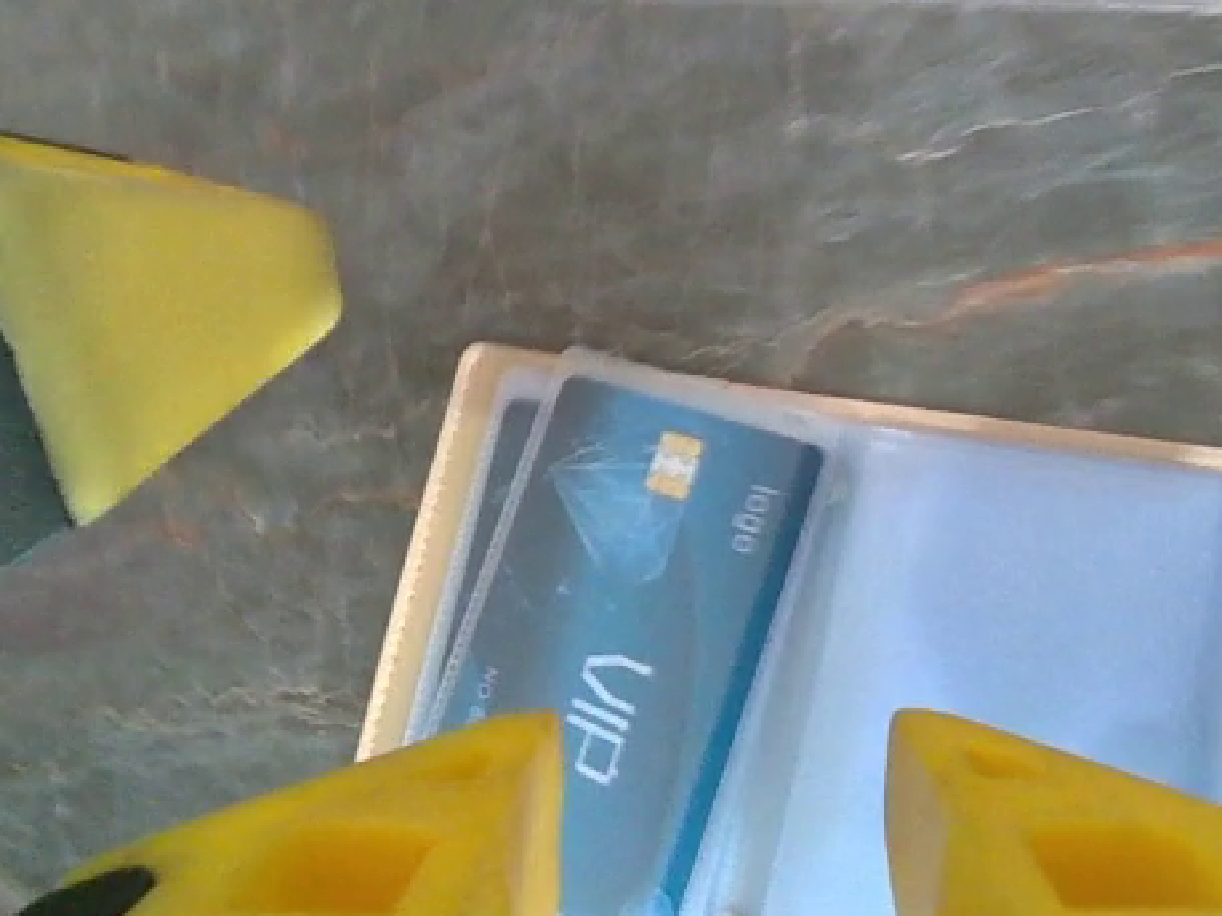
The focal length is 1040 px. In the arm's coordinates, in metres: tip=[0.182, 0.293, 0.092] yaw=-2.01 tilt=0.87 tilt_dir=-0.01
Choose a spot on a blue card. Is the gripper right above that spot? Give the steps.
Blue card: at (640, 565)
Where the gripper would land: (953, 739)
Offset right in the picture ≈ -0.050 m
Offset up in the picture ≈ 0.029 m
Picture right, in the arm's axes = (cos(yaw), sin(yaw)) = (cos(-2.01), sin(-2.01)) = (-0.425, -0.905)
Picture up, in the arm's axes = (-sin(yaw), cos(yaw)) = (0.905, -0.425)
Move = offset right × picture right + offset up × picture up = -0.050 × (-0.425, -0.905) + 0.029 × (0.905, -0.425) = (0.047, 0.033) m
Goal = tip + move = (0.182, 0.293) + (0.047, 0.033) = (0.229, 0.326) m
Length of the move = √(0.047² + 0.033²) = 0.057 m
Lined up (within 0.02 m)? 0.057 ≥ 0.02, so no
